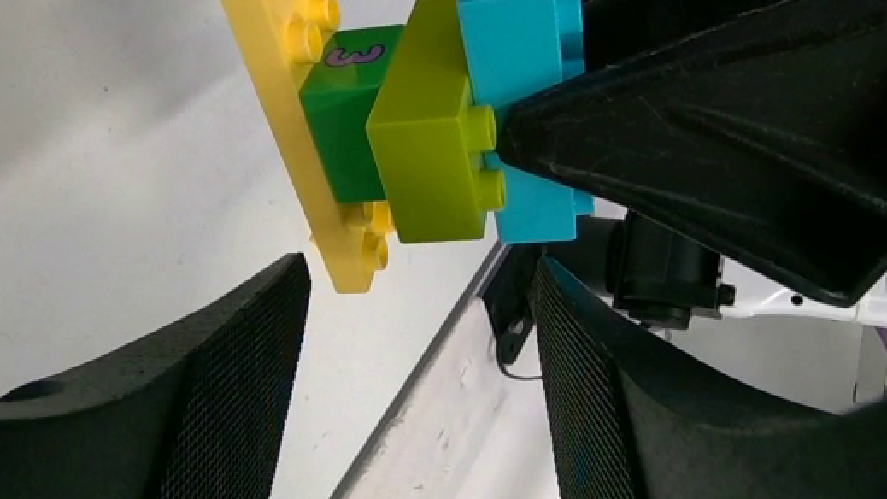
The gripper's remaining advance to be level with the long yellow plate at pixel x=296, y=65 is 2.7 centimetres.
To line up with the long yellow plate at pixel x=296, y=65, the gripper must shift left.
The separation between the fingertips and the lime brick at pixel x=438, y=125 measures 4.0 centimetres.
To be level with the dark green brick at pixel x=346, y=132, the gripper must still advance 1.8 centimetres.
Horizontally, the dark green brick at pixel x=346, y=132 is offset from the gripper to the left.
